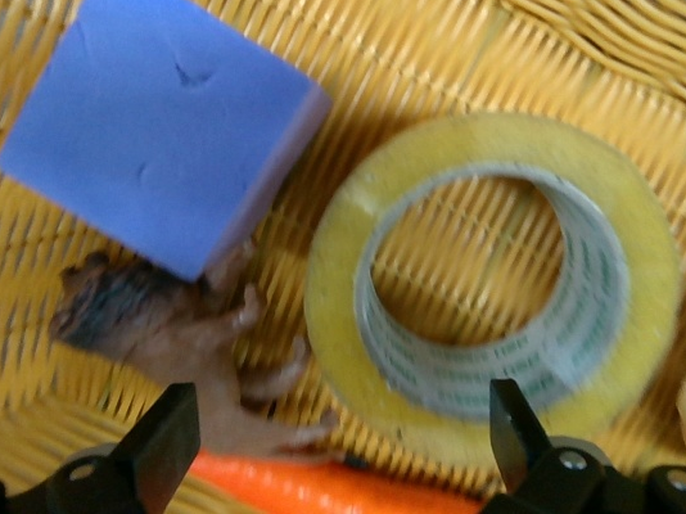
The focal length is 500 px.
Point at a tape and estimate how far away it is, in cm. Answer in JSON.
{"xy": [585, 359], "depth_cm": 15.5}
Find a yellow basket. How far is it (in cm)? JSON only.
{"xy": [624, 18], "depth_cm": 15.7}
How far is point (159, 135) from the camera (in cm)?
11.9
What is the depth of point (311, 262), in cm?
14.1
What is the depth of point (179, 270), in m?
0.125
